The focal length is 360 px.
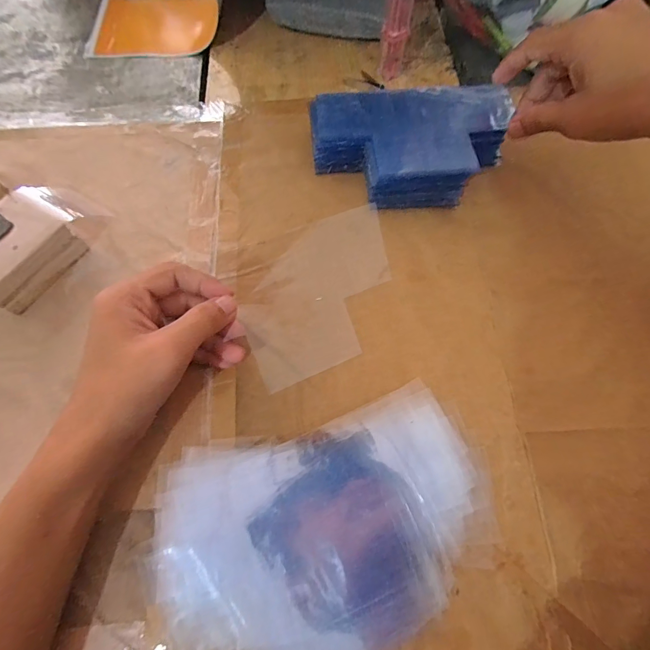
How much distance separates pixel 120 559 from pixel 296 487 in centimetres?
12.2

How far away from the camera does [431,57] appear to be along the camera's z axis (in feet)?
1.390

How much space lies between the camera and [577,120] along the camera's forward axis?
0.838 ft

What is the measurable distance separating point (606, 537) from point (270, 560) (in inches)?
9.07

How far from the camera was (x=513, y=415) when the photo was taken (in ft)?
0.879

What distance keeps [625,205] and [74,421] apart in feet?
1.532

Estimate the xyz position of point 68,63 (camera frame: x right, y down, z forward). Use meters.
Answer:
(-0.308, -0.314, 0.429)

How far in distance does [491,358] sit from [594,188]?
0.209 m

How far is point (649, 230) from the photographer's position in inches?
12.69

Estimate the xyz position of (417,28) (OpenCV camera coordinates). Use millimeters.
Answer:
(116, -371, 446)

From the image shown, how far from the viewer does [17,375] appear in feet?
0.915

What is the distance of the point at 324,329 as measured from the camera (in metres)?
0.289

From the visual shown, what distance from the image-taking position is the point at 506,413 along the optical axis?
26.9 cm

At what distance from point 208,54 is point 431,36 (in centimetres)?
27.3

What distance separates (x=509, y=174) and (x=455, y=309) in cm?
15.7

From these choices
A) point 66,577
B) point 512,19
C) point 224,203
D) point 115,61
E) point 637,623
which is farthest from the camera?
point 115,61

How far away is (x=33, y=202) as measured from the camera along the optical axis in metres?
0.305

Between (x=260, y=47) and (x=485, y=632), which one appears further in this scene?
(x=260, y=47)

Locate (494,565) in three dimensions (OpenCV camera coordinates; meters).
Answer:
(0.113, 0.161, 0.239)

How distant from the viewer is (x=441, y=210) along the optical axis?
0.331 m

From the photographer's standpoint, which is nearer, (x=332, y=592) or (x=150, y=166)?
(x=332, y=592)

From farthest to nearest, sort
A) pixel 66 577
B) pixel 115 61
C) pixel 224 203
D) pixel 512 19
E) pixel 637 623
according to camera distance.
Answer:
pixel 115 61 → pixel 512 19 → pixel 224 203 → pixel 637 623 → pixel 66 577
